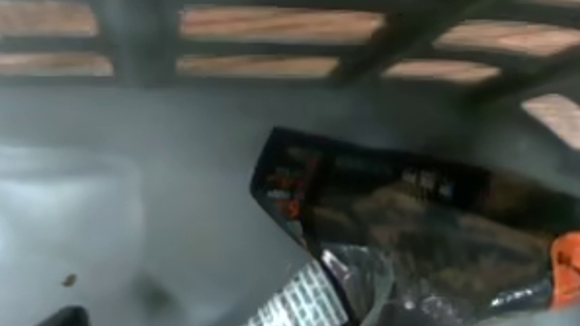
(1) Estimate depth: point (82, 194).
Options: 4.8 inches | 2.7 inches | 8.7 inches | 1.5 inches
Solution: 4.8 inches
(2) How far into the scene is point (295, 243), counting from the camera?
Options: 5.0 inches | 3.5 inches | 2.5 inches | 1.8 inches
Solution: 5.0 inches
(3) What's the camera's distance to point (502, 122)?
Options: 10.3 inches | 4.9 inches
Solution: 4.9 inches
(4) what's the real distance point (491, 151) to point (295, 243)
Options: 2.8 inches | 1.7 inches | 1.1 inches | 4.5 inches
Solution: 1.7 inches
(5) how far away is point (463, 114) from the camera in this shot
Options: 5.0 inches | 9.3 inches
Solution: 5.0 inches
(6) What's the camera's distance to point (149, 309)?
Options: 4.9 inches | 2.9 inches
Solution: 4.9 inches
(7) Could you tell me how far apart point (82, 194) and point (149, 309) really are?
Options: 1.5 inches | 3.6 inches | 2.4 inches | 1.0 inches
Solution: 1.0 inches
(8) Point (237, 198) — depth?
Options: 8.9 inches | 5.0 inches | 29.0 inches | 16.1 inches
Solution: 5.0 inches
